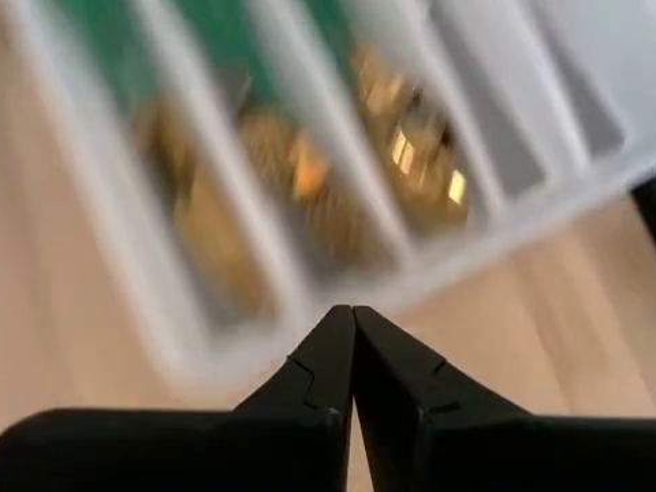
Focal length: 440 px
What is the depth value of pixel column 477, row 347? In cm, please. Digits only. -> 23.6
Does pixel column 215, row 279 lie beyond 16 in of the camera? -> No.
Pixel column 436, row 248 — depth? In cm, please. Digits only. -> 22.4
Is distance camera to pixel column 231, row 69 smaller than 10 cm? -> No.
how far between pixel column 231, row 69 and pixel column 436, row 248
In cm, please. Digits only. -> 14.6
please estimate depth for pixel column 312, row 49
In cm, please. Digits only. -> 22.1
